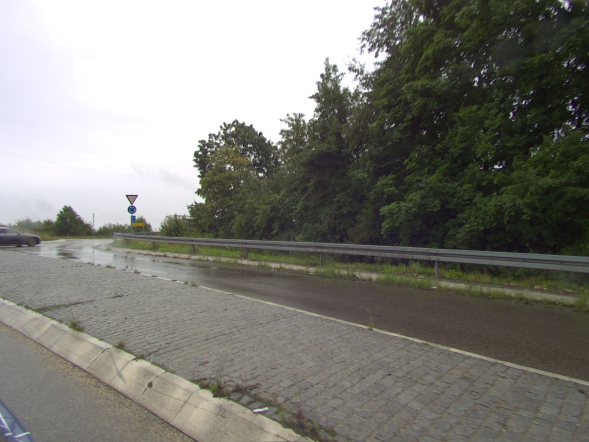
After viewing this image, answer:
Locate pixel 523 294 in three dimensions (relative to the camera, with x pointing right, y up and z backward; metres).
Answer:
(4.56, -1.42, -7.46)

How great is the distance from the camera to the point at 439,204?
38.1 feet

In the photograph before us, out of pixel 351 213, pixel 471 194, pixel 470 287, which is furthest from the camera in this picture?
pixel 351 213

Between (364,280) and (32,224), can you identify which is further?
(32,224)

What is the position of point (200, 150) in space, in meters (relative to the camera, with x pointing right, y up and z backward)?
(-9.10, 6.61, -35.18)

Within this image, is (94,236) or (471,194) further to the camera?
(94,236)

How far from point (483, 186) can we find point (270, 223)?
12.0 meters

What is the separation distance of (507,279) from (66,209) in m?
64.7

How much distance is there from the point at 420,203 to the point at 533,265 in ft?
13.8

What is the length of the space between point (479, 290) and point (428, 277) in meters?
1.24

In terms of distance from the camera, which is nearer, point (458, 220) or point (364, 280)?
point (364, 280)

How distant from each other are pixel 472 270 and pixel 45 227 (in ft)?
226

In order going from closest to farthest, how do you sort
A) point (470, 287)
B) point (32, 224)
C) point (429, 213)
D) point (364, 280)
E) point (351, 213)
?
point (470, 287)
point (364, 280)
point (429, 213)
point (351, 213)
point (32, 224)

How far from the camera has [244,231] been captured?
21900mm

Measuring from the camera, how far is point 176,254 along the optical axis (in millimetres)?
17762

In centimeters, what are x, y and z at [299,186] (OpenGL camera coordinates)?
(30, 188, -2082)

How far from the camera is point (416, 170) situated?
1516 centimetres

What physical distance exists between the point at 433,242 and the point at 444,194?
1.74 meters

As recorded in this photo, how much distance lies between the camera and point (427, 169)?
13.2 metres

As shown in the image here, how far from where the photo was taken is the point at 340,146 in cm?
1734

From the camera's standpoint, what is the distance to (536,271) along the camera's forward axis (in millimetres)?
9523

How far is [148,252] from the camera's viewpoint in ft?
63.5

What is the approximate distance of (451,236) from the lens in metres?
12.0
